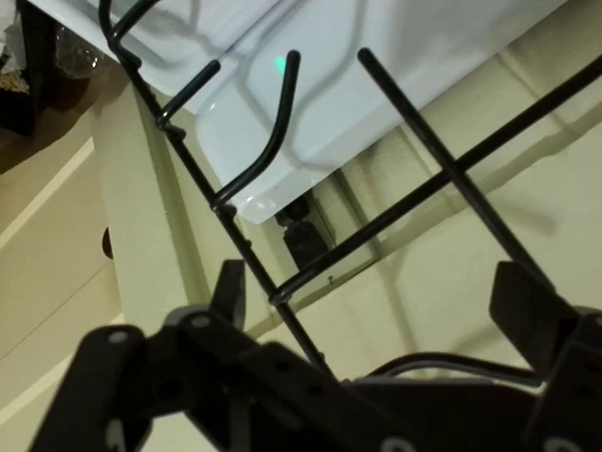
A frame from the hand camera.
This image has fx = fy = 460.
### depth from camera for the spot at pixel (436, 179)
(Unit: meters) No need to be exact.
The depth is 0.21 meters.

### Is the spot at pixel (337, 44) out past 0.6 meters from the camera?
nope

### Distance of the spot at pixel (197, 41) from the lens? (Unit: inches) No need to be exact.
14 inches or so.

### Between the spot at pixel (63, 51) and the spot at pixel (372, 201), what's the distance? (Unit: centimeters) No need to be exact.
Close to 33 centimeters.

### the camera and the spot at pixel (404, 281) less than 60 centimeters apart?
yep

